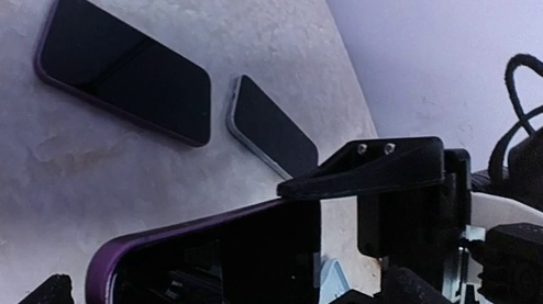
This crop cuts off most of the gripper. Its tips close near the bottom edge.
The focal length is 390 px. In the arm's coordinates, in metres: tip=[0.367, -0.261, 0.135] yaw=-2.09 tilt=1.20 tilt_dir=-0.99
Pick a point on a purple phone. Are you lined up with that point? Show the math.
Purple phone: at (190, 293)
Spot straight below the gripper: (200, 297)
Gap right in the picture ~ -0.005 m
Gap up in the picture ~ 0.001 m
Picture right, in the arm's axes = (cos(yaw), sin(yaw)) = (cos(-2.09), sin(-2.09)) = (-0.496, -0.868)
Picture up, in the arm's axes = (-sin(yaw), cos(yaw)) = (0.868, -0.496)
Move = gap right * picture right + gap up * picture up = -0.005 * (-0.496, -0.868) + 0.001 * (0.868, -0.496) = (0.003, 0.004) m
Goal = tip + move = (0.367, -0.261) + (0.003, 0.004) = (0.370, -0.257) m
Length of the move = sqrt(0.003**2 + 0.004**2) = 0.005 m
Lined up (within 0.02 m)? 0.005 < 0.02, so yes
